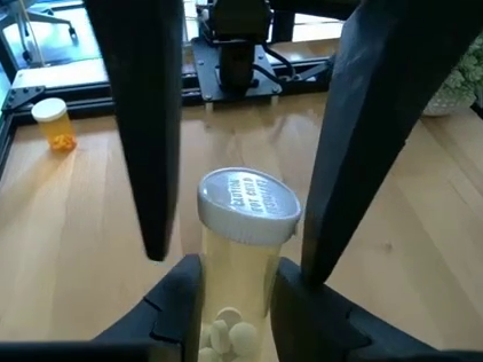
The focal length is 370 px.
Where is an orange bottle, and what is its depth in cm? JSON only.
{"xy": [53, 124], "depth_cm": 51.0}
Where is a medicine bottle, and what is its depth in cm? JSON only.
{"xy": [240, 291], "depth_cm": 9.5}
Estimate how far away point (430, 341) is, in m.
0.348
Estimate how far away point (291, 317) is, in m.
0.085
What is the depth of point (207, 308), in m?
0.101
